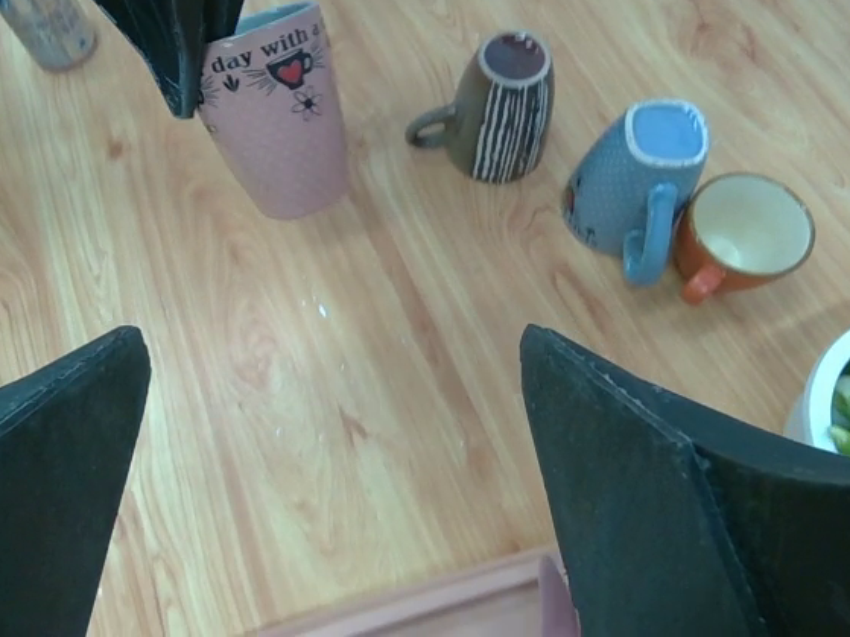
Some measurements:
**Question:** Is the orange mug @ x=744, y=234 closer to the image's right edge than to its left edge?
**Answer:** yes

**Question:** Suppose a grasp at the current spot misses the orange mug @ x=744, y=234. Seen from the camera, which side of the orange mug @ x=744, y=234 did the empty grasp land on, right or left?
**Answer:** left

**Question:** Could a small rightward step, from the camera's view, help line the gripper up with the handle @ x=645, y=250?
**Answer:** yes

